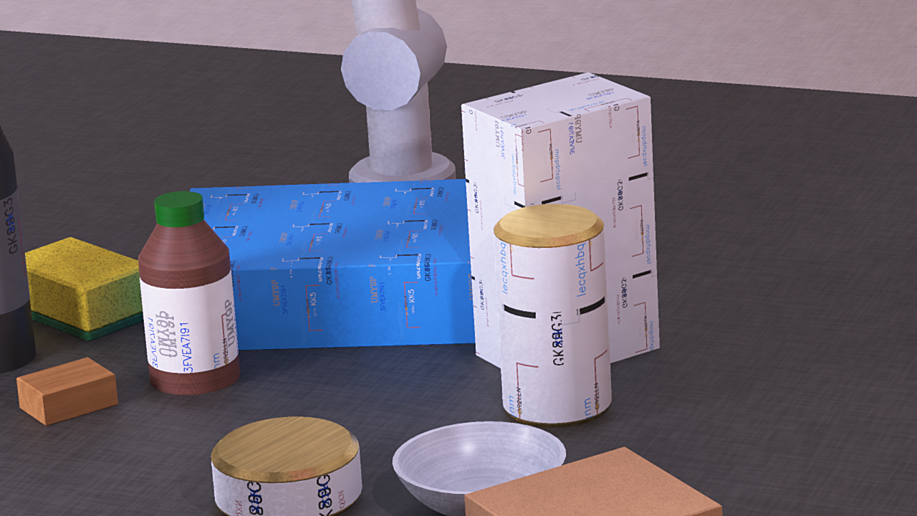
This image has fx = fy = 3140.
### If I'm looking through this camera, how far away is the bottle at (188, 300) (feet)? Digits only.
6.4

### distance camera the bowl at (472, 460)
(in feet) Digits only.
6.0

### the depth at the block at (66, 391) (feet)? Digits only.
6.3

### Estimate how far from the lens point (322, 143) is. (in feet) Digits only.
7.9

